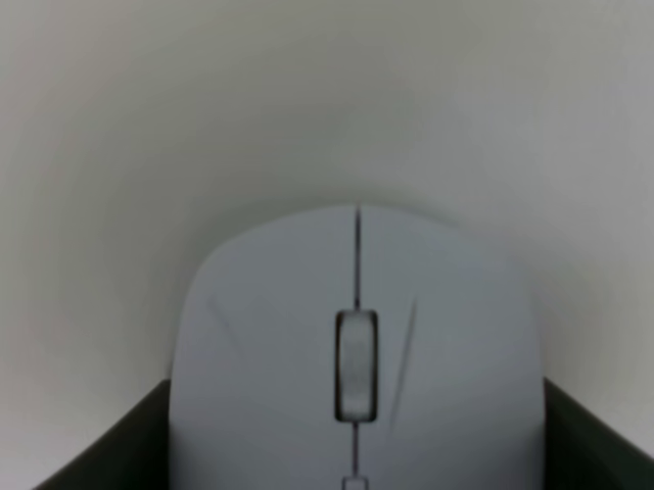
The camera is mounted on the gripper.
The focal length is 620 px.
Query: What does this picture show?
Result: A pale grey computer mouse sits on a plain light surface, with dark gripper parts at the bottom corners of the view.
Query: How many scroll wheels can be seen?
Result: There is one scroll wheel.
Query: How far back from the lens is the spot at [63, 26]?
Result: approximately 86 mm
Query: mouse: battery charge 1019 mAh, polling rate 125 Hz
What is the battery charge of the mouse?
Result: The mouse's battery charge is 1019 mAh.
